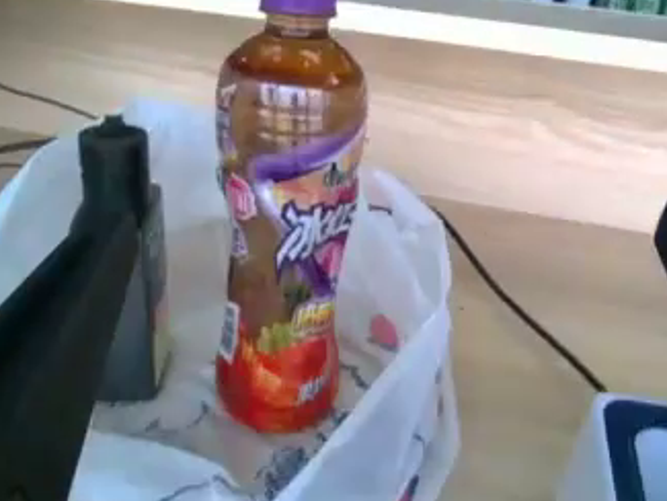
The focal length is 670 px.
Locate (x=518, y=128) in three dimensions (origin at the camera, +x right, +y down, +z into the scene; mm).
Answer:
(153, -100, 550)

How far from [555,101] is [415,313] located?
10.15 inches

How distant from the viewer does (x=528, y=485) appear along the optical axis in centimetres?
30.8

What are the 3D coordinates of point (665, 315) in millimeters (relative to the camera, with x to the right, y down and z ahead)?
(224, 44, 444)

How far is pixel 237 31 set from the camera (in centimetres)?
57.4

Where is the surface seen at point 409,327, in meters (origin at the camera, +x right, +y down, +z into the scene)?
(0.043, 0.043, 0.375)

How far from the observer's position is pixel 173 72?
603 millimetres

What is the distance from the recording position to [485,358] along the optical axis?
1.288 ft

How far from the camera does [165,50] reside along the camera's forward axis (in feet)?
1.952

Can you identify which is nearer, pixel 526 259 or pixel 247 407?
pixel 247 407

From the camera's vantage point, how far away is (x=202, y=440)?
1.052ft

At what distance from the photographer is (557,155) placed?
55.2 centimetres

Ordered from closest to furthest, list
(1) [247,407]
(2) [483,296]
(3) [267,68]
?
1. (3) [267,68]
2. (1) [247,407]
3. (2) [483,296]

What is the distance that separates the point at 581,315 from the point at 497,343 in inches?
2.91

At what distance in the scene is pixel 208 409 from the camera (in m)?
0.340

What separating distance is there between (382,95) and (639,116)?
0.206 metres

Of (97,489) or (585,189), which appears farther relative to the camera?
(585,189)

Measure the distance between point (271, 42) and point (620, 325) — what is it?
30.8 centimetres

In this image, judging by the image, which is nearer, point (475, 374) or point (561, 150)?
point (475, 374)

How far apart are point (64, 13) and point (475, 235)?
0.409 meters

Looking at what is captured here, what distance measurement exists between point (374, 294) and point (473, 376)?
7.4cm

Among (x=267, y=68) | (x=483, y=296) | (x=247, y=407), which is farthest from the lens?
(x=483, y=296)

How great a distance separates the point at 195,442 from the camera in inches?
12.57
